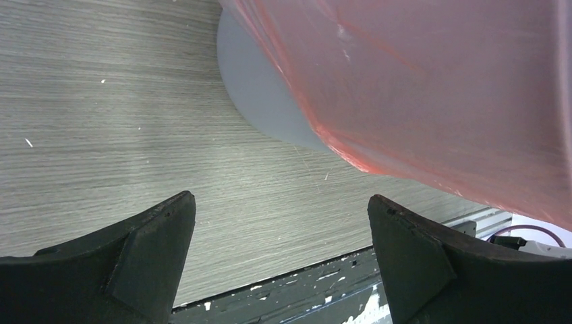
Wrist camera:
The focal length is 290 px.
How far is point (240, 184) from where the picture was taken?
about 12.4 inches
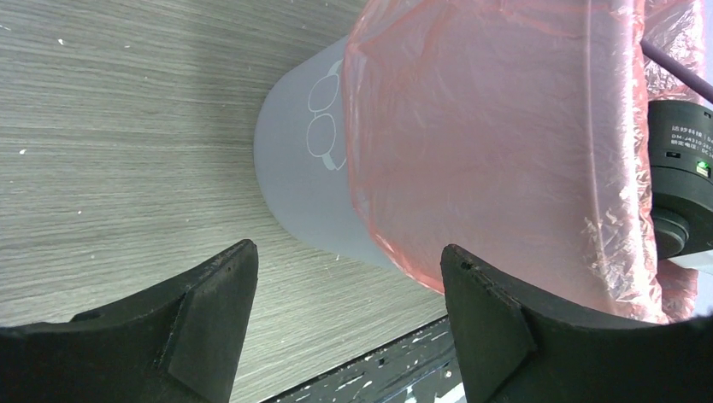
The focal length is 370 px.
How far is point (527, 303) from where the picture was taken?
about 3.2 inches
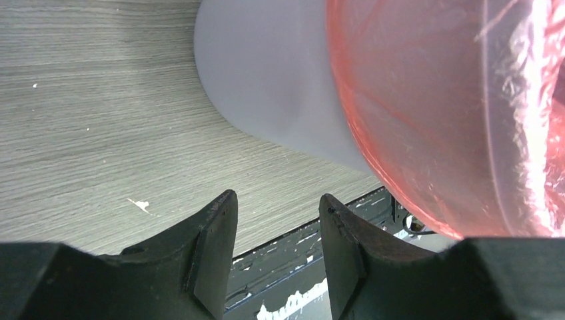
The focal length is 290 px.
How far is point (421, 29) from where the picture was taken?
about 3.6 inches
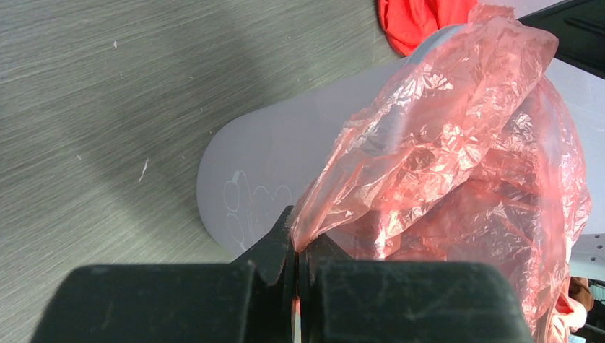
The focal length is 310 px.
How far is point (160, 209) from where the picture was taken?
about 13.0 inches
